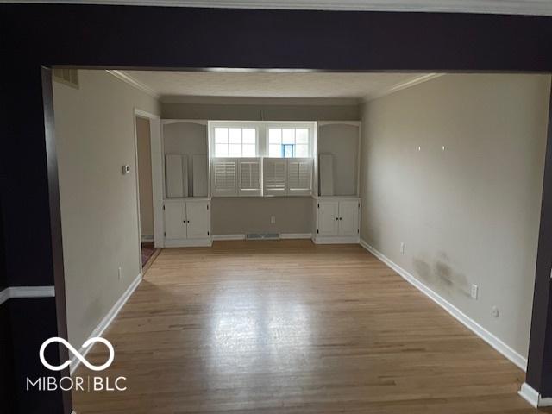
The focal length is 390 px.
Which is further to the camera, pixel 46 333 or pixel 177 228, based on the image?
pixel 177 228

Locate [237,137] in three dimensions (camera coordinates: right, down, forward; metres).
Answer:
(-0.68, -1.23, 6.84)

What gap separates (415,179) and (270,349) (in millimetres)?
2718

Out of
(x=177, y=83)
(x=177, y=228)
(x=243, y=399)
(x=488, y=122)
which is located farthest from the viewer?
(x=177, y=228)

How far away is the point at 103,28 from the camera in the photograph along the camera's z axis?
6.50 ft

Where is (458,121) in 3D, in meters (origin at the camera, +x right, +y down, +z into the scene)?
(1.75, -0.83, 3.72)

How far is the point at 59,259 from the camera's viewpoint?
2176 mm

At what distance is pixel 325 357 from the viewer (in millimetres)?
3047

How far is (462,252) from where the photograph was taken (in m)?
3.69

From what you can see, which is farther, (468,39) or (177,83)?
(177,83)

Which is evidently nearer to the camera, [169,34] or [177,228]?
[169,34]

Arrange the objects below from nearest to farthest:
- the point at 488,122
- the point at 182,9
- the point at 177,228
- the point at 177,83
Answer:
the point at 182,9, the point at 488,122, the point at 177,83, the point at 177,228

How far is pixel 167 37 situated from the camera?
202 cm

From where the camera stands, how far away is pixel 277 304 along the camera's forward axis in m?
4.09

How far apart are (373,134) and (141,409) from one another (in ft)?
16.5

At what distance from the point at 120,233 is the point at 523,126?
3.81 m

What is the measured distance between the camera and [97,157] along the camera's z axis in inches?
135

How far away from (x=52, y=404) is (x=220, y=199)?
4968mm

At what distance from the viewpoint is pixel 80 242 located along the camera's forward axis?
3070 mm

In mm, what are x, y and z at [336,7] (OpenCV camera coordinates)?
(322, -1057, 2047)

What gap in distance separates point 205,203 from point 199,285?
215 cm

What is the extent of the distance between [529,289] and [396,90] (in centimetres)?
317

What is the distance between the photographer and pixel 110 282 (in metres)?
3.79
